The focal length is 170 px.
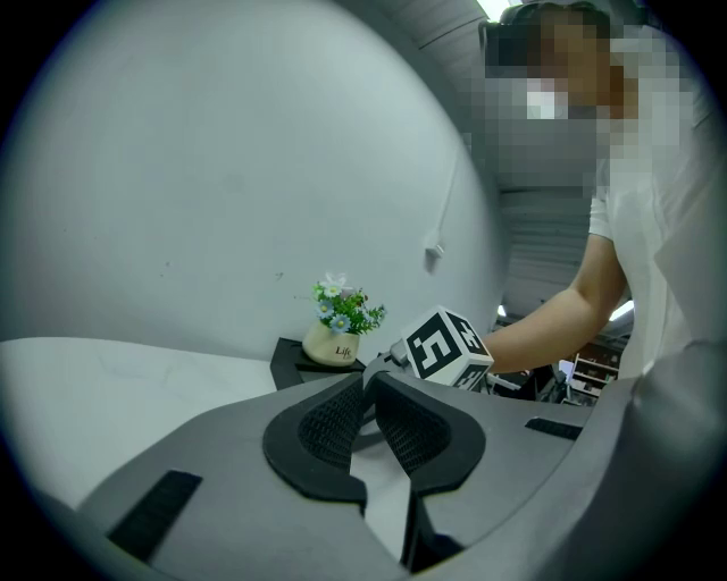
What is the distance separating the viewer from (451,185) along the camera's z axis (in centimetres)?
77.3

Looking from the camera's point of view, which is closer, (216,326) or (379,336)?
(216,326)

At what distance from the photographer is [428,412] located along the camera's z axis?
62mm

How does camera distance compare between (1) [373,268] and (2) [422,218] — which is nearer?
(1) [373,268]

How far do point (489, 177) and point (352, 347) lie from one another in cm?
178.0

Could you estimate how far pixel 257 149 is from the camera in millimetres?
284

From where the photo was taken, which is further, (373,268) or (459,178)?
(459,178)

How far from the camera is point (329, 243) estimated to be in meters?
0.442

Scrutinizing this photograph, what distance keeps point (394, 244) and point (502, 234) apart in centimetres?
182.9

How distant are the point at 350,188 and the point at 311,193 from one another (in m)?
0.119

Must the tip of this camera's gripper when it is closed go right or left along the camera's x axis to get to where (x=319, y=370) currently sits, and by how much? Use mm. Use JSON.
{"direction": "left", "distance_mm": 100}

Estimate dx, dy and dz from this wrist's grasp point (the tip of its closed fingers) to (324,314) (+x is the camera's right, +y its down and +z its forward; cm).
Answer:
(-8.5, -0.7, 20.2)

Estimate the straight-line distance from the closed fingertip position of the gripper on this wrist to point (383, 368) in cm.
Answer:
12.5

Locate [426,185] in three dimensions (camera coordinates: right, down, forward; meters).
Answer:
(0.261, -0.450, 0.647)

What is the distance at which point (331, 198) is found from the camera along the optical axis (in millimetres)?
419

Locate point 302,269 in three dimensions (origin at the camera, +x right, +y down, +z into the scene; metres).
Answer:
(-0.156, -0.052, 0.409)

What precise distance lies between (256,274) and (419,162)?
729 mm

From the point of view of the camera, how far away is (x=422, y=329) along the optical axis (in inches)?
6.80

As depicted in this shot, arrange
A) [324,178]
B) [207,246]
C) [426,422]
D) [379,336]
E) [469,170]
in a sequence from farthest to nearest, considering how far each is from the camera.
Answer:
[469,170] → [379,336] → [324,178] → [207,246] → [426,422]

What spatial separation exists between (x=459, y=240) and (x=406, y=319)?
0.590 metres

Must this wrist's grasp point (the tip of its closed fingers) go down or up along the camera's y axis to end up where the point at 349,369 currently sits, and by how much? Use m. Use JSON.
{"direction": "down", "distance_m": 0.127}

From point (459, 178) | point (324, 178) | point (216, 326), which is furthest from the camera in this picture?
point (459, 178)

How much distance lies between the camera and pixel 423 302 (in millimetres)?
761

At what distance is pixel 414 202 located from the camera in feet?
2.021

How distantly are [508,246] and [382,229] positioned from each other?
7.692ft

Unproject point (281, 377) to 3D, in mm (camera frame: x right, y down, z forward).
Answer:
(-161, 167, 288)

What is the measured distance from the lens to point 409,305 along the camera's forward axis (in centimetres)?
70.0
